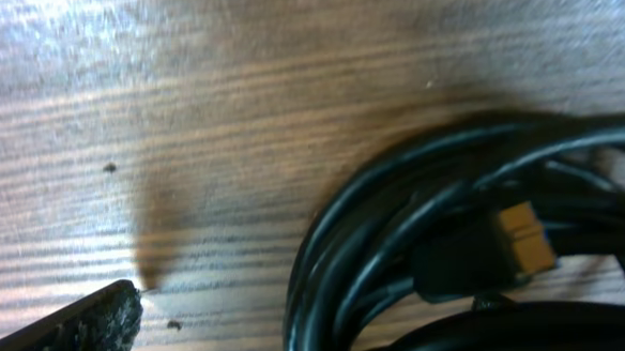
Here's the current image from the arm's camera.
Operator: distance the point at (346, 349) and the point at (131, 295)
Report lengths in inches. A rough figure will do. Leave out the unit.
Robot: 2
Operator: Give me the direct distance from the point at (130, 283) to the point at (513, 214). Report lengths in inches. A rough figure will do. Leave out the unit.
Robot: 4
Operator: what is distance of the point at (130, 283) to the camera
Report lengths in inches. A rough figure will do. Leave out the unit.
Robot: 4
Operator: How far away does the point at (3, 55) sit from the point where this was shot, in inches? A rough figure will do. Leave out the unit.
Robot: 3
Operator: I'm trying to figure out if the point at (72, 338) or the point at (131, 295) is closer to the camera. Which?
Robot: point at (72, 338)
